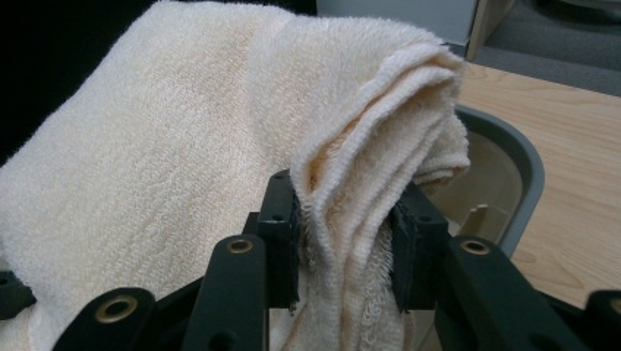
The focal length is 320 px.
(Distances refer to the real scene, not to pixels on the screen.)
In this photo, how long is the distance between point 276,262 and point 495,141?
0.437 ft

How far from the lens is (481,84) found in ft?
1.010

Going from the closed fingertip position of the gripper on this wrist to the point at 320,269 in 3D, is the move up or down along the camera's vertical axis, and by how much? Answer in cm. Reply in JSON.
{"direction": "down", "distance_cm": 1.8}

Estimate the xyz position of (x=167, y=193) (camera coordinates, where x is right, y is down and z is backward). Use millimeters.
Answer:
(-49, 6, -109)

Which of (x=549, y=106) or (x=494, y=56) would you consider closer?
(x=549, y=106)

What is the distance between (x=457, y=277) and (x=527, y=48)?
5.063 ft

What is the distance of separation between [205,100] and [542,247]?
21.6 centimetres

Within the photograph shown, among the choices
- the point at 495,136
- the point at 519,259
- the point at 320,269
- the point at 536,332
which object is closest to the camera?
the point at 536,332

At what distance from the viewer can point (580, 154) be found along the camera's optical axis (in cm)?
24.0

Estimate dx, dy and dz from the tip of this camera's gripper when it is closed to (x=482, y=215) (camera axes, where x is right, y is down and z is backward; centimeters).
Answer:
(8.8, 1.6, -6.6)

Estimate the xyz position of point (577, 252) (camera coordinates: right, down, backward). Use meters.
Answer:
(0.166, 0.048, -0.196)

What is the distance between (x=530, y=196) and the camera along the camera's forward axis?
0.128 meters

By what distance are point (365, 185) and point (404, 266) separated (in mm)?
22

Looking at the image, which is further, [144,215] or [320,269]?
[144,215]

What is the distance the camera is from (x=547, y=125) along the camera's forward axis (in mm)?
263

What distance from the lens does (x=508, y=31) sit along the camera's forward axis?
134.8cm

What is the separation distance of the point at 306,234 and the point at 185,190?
1.97 inches

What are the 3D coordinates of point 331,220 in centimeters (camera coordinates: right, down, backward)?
(0.6, 1.2, -8.3)

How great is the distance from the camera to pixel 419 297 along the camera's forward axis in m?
0.078

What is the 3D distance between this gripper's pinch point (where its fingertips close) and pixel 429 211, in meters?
0.040

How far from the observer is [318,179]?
0.084 metres

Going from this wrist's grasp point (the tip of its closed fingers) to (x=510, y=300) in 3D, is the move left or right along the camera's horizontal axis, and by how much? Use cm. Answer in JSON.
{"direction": "right", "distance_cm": 2.6}

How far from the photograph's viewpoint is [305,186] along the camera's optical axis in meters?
0.084

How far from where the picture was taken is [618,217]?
0.673 ft

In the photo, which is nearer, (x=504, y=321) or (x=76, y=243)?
(x=504, y=321)

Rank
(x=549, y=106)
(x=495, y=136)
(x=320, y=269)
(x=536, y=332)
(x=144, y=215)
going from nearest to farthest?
1. (x=536, y=332)
2. (x=320, y=269)
3. (x=144, y=215)
4. (x=495, y=136)
5. (x=549, y=106)

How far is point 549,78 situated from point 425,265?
139.1 centimetres
